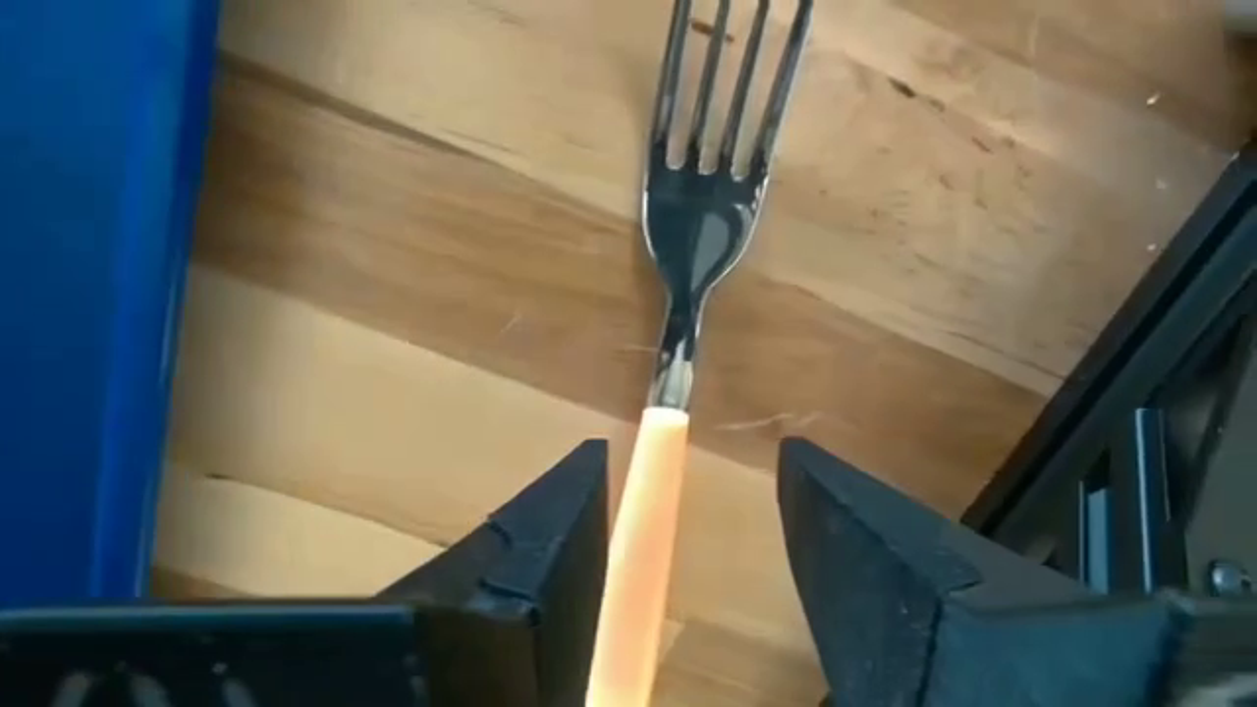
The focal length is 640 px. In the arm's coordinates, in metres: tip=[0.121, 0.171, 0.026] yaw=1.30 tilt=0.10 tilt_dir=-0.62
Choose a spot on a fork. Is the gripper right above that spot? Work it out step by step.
Fork: pixel (692, 217)
Going straight down, the gripper lands at: (693, 364)
Offset right in the picture ≈ -0.002 m
Offset up in the picture ≈ 0.032 m
Picture right, in the arm's axes = (cos(yaw), sin(yaw)) = (cos(1.30), sin(1.30)) = (0.267, 0.964)
Picture up, in the arm's axes = (-sin(yaw), cos(yaw)) = (-0.964, 0.267)
Move = offset right × picture right + offset up × picture up = -0.002 × (0.267, 0.964) + 0.032 × (-0.964, 0.267) = (-0.031, 0.007) m
Target = tip + move = (0.121, 0.171) + (-0.031, 0.007) = (0.090, 0.178) m
Distance to move = √((-0.031)² + 0.007²) = 0.032 m
Lined up (within 0.02 m)? 0.032 ≥ 0.02, so no
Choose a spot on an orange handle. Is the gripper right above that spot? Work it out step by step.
Orange handle: pixel (643, 515)
Going straight down, the gripper lands at: (693, 364)
Offset right in the picture ≈ -0.011 m
Offset up in the picture ≈ -0.036 m
Picture right, in the arm's axes = (cos(yaw), sin(yaw)) = (cos(1.30), sin(1.30)) = (0.267, 0.964)
Picture up, in the arm's axes = (-sin(yaw), cos(yaw)) = (-0.964, 0.267)
Move = offset right × picture right + offset up × picture up = -0.011 × (0.267, 0.964) + (-0.036) × (-0.964, 0.267) = (0.032, -0.020) m
Target = tip + move = (0.121, 0.171) + (0.032, -0.020) = (0.153, 0.151) m
Distance to move = √(0.032² + (-0.020)²) = 0.038 m
Lined up (within 0.02 m)? 0.038 ≥ 0.02, so no
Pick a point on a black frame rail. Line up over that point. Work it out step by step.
Black frame rail: pixel (1128, 472)
Going straight down, the gripper lands at: (693, 364)
Offset right in the picture ≈ 0.090 m
Offset up in the picture ≈ -0.015 m
Picture right, in the arm's axes = (cos(yaw), sin(yaw)) = (cos(1.30), sin(1.30)) = (0.267, 0.964)
Picture up, in the arm's axes = (-sin(yaw), cos(yaw)) = (-0.964, 0.267)
Move = offset right × picture right + offset up × picture up = 0.090 × (0.267, 0.964) + (-0.015) × (-0.964, 0.267) = (0.038, 0.083) m
Target = tip + move = (0.121, 0.171) + (0.038, 0.083) = (0.159, 0.254) m
Distance to move = √(0.038² + 0.083²) = 0.091 m
Already lined up (within 0.02 m)? 0.091 ≥ 0.02, so no
